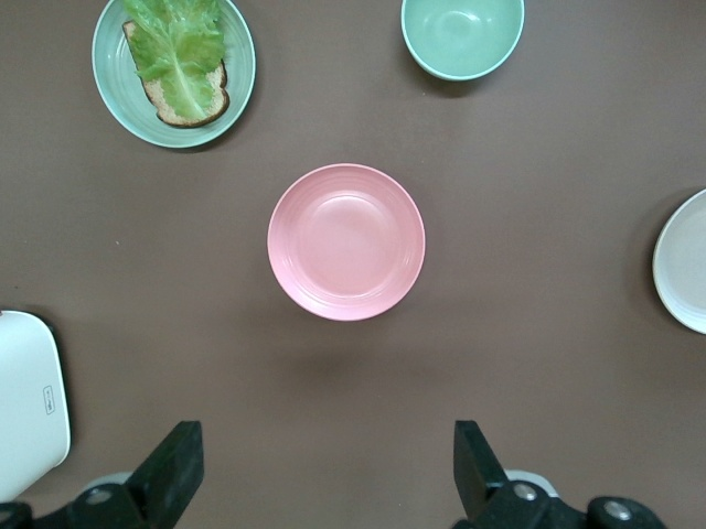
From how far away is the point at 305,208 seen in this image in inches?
21.69

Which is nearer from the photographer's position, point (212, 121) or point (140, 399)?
point (212, 121)

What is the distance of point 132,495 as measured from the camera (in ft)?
0.364

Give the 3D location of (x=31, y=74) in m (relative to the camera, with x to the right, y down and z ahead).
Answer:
(-0.421, -0.252, 0.549)

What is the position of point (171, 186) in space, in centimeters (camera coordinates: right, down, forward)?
(-24.5, -10.9, 56.3)

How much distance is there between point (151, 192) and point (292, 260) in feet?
0.689

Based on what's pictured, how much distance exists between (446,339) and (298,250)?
0.759 ft

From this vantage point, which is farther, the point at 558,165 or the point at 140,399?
the point at 140,399

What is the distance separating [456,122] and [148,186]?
1.344 feet

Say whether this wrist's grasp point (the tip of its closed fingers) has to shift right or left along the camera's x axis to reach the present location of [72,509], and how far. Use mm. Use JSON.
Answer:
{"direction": "left", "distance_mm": 57}

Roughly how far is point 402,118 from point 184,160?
28.7 cm

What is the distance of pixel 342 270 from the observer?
565mm

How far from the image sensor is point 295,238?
1.831 feet

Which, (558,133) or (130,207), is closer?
(558,133)

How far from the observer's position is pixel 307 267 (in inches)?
22.26

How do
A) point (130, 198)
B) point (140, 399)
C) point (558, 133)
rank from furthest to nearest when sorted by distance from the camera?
point (140, 399) > point (130, 198) > point (558, 133)

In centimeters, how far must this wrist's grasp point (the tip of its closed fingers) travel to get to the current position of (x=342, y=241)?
40.8

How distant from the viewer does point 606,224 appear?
546 mm

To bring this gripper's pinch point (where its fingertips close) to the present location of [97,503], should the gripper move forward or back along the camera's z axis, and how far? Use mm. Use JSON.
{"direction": "back", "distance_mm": 63}

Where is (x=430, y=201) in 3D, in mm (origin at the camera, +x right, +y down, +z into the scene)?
(96, -88, 553)

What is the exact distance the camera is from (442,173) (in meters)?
0.547

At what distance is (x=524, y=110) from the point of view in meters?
0.531

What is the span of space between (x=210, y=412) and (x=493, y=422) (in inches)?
15.69

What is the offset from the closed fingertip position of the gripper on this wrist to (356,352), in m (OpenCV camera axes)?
(0.011, 0.051, 0.421)

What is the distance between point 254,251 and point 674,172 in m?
0.548

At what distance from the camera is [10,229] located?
0.580 meters

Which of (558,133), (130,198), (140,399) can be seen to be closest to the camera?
(558,133)
